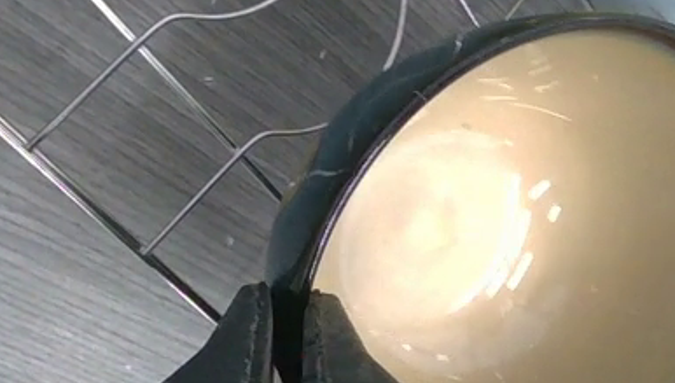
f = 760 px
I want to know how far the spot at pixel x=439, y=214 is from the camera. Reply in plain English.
Maybe 7.3 in.
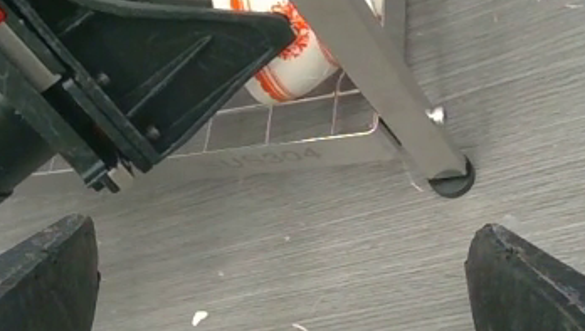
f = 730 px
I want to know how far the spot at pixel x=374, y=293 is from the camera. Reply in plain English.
Maybe 14.5 in.
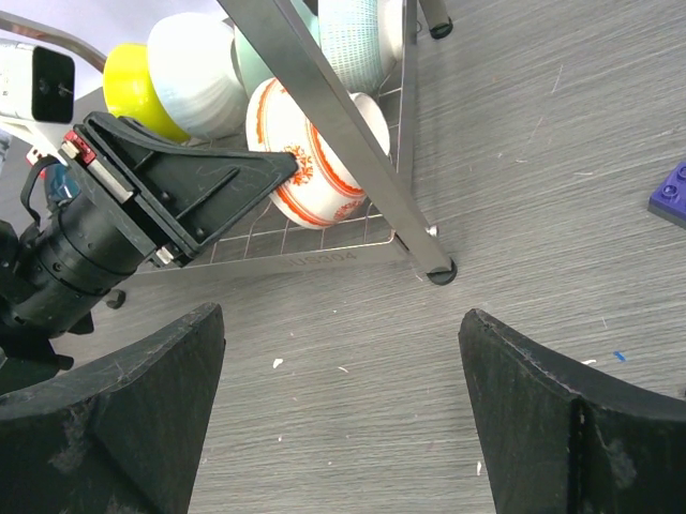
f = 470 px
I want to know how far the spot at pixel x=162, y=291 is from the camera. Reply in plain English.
Maybe 19.8 in.
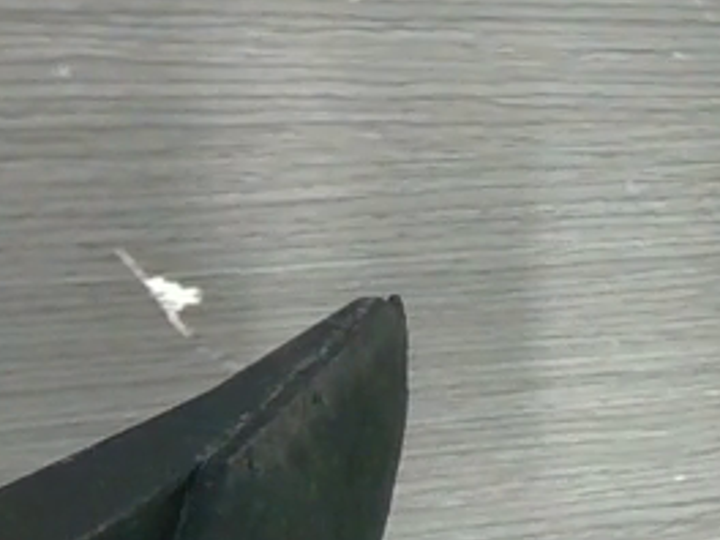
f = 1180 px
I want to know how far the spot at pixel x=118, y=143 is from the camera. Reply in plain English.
Maybe 10.9 in.
